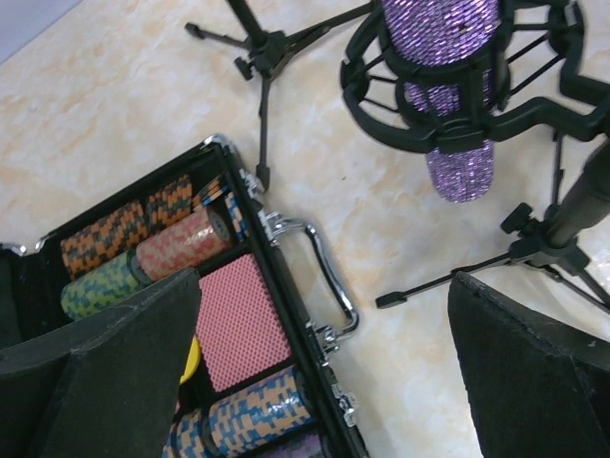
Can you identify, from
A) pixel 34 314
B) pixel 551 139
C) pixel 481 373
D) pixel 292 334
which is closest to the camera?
pixel 481 373

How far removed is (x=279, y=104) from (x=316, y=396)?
0.260 metres

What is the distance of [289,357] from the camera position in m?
0.310

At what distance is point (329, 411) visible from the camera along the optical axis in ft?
0.912

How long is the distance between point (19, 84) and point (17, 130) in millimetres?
67

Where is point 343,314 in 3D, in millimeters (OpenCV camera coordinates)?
(30, 65, 331)

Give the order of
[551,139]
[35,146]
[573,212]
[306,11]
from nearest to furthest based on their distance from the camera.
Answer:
[573,212] < [551,139] < [306,11] < [35,146]

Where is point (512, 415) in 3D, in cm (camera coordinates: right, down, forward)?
(4.7, 4.2, 9.6)

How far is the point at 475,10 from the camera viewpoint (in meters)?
0.142

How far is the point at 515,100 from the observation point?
33.7 cm

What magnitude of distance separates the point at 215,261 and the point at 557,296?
0.833 ft

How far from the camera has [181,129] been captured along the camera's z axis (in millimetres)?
433

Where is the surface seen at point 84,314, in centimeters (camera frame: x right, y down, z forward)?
(-18.1, 7.0, 35.8)

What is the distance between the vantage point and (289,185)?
378 mm

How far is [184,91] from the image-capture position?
446mm

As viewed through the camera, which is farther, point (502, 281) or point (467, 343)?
point (502, 281)

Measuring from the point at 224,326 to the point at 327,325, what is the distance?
0.085 m

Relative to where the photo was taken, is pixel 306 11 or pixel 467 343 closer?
pixel 467 343

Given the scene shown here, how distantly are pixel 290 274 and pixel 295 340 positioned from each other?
55 mm

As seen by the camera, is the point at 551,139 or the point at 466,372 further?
the point at 551,139

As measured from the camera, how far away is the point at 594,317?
281 millimetres

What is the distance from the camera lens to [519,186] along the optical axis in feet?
1.047

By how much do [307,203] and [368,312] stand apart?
0.344ft
